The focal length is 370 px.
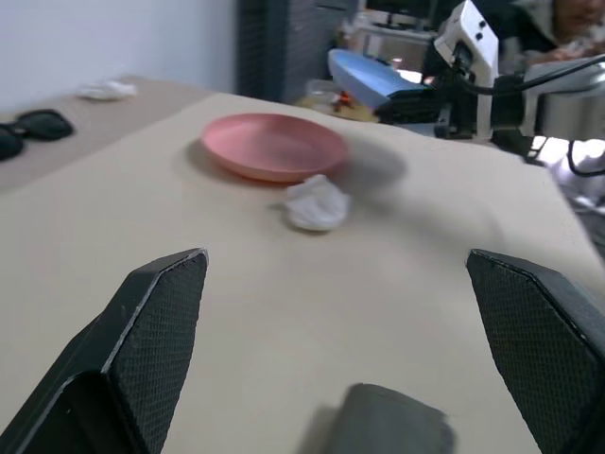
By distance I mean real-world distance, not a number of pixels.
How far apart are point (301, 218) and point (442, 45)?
0.202 m

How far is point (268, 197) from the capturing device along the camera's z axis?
0.409 metres

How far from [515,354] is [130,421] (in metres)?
0.076

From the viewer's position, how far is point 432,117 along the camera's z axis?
1.213 feet

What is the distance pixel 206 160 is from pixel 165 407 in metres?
0.423

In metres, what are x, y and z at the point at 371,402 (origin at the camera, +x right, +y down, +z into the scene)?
(0.036, 0.090, 0.193)

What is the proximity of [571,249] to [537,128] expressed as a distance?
148mm

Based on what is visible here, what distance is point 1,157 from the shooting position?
416 millimetres

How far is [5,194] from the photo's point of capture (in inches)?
14.33

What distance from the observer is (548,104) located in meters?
0.319

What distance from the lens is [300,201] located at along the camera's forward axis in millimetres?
369

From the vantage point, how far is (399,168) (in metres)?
0.507

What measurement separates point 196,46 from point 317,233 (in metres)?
0.777

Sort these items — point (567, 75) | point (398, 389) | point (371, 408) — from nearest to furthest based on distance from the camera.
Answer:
1. point (371, 408)
2. point (398, 389)
3. point (567, 75)

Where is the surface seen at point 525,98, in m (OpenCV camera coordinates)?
(0.198, -0.117, 0.328)

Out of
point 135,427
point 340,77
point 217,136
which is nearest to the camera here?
point 135,427

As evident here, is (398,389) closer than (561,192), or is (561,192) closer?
(398,389)

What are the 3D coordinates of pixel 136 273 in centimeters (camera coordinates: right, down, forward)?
(-3.4, 0.9, 7.7)

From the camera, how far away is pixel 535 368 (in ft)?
0.237

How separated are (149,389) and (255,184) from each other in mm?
371

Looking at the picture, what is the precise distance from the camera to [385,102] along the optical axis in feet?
1.286

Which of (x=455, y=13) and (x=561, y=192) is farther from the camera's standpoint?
(x=561, y=192)
